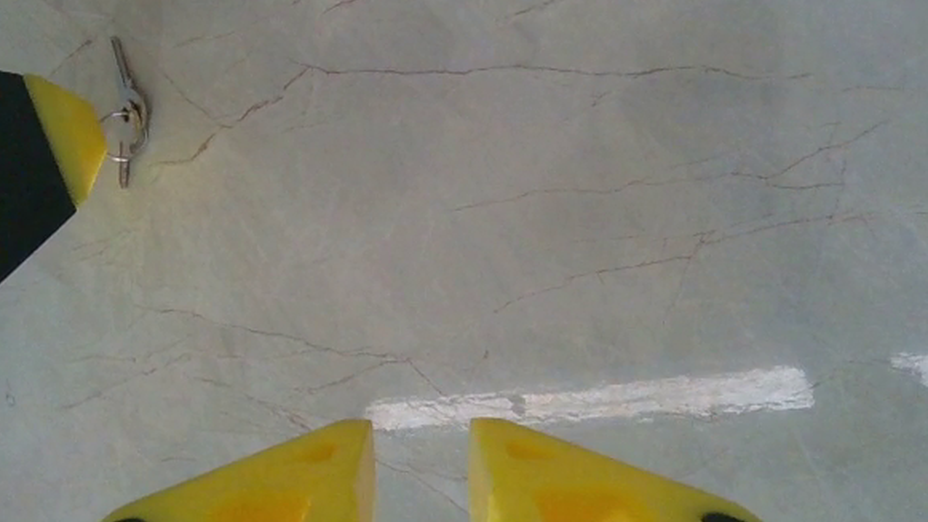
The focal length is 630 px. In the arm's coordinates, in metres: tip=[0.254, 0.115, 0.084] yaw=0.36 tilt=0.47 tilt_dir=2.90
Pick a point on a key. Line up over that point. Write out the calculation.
Key: at (120, 117)
Going straight down, the gripper lands at: (530, 296)
Offset right in the picture ≈ -0.134 m
Offset up in the picture ≈ 0.045 m
Picture right, in the arm's axes = (cos(yaw), sin(yaw)) = (cos(0.36), sin(0.36)) = (0.936, 0.352)
Picture up, in the arm's axes = (-sin(yaw), cos(yaw)) = (-0.352, 0.936)
Move = offset right * picture right + offset up * picture up = -0.134 * (0.936, 0.352) + 0.045 * (-0.352, 0.936) = (-0.141, -0.005) m
Goal = tip + move = (0.254, 0.115) + (-0.141, -0.005) = (0.113, 0.110) m
Length of the move = sqrt((-0.141)^2 + (-0.005)^2) = 0.141 m
Lined up before moving (within 0.02 m)? 0.141 >= 0.02, so no
